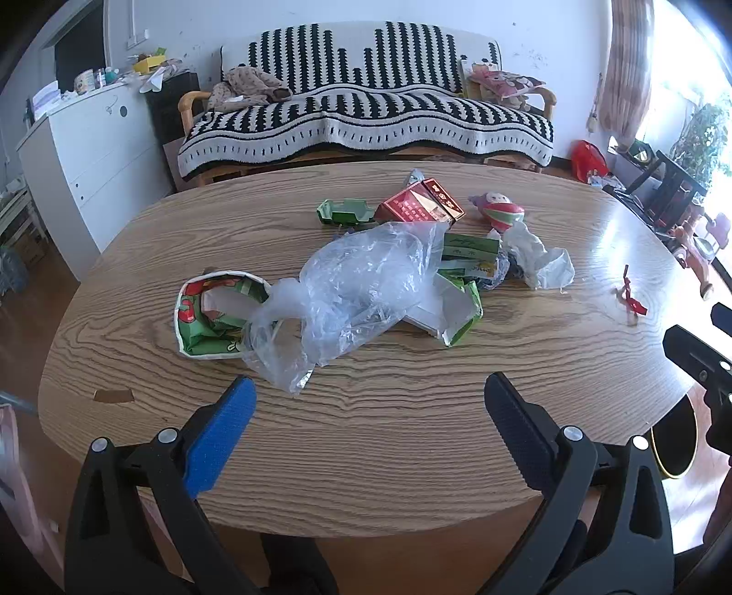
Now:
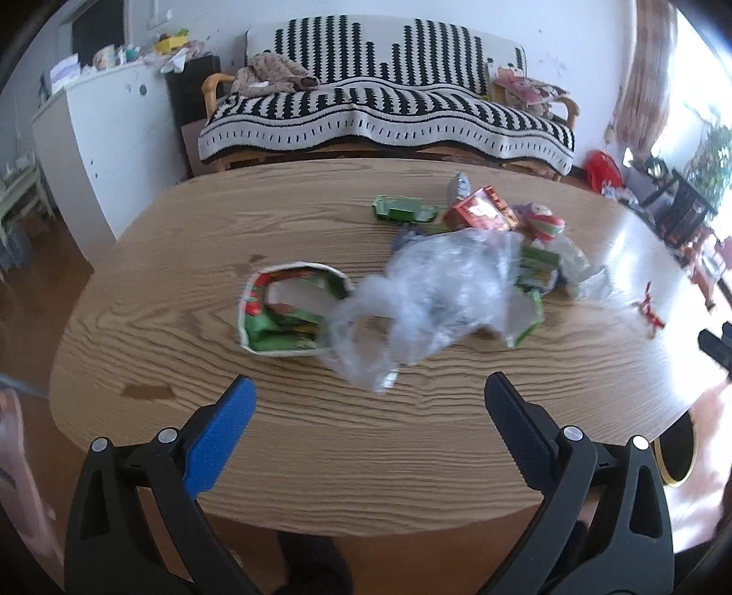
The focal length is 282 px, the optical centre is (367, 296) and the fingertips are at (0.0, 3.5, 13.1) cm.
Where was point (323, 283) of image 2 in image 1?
[246, 289]
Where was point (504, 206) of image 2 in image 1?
[446, 198]
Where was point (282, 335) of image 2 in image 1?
[217, 339]
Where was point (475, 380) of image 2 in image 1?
[407, 380]
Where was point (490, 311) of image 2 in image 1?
[407, 306]
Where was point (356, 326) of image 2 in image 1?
[278, 328]
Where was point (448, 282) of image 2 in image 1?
[357, 279]
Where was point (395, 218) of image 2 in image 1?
[339, 220]
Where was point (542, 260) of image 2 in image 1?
[481, 248]
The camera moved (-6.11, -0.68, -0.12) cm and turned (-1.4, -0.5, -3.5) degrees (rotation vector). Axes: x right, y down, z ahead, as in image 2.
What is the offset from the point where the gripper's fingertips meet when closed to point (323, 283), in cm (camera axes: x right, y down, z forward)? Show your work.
Match in image 1: (246, 289)
Lens distortion: too large to triangulate
Estimated depth ~ 20.1 cm
Right of the camera = (x - centre x) * depth / focal length = (323 - 367) * 20.1 / 282 = -3.1 cm
Down from the camera = (y - centre y) * depth / focal length = (283 - 296) * 20.1 / 282 = -0.9 cm
From the fingertips = (right, down, depth) - fingertips = (-3.1, -0.9, 20.1) - (0.0, 3.5, 13.1) = (-3.1, -4.4, 7.0) cm
Between the fingers? no
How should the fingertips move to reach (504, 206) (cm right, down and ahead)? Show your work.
Match in image 1: (446, 198)
Lens distortion: too large to triangulate
Estimated depth ~ 29.3 cm
Right of the camera ~ 16.2 cm
Down from the camera ~ -10.6 cm
From the fingertips = (right, down, depth) - fingertips = (16.2, -10.6, 29.3) - (0.0, 3.5, 13.1) = (16.2, -14.1, 16.2) cm
Between the fingers? no
